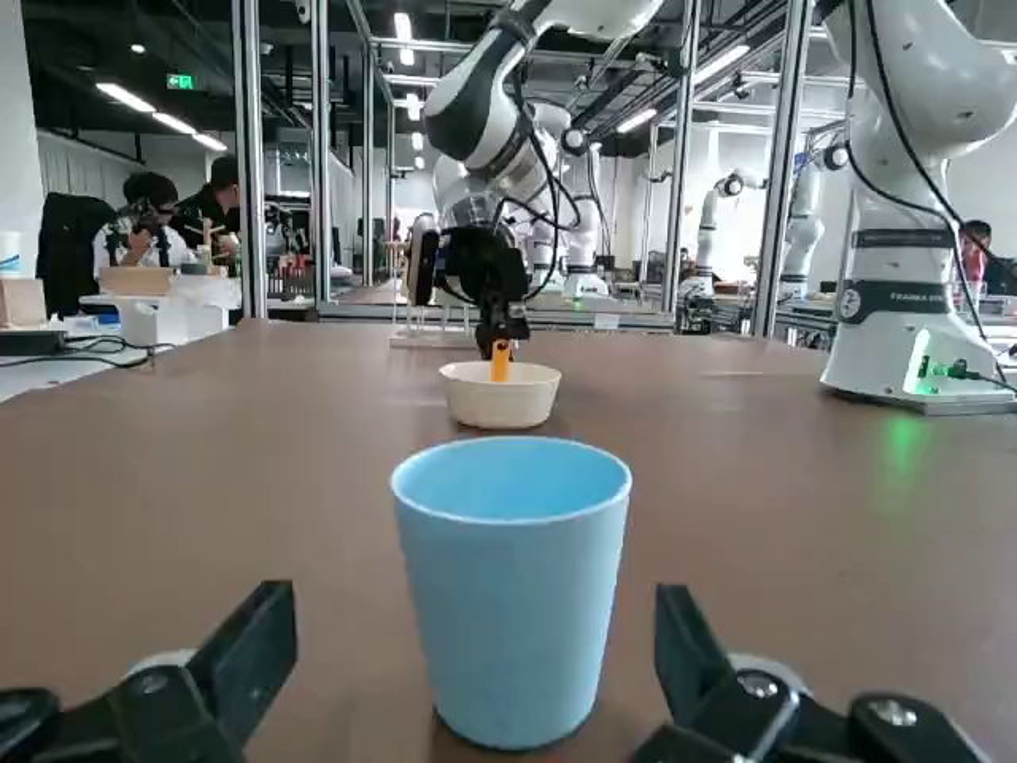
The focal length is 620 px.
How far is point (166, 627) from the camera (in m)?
0.254
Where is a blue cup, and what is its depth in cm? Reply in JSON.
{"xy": [485, 612], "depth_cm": 17.7}
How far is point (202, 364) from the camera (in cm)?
82.3
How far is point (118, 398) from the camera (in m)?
0.629
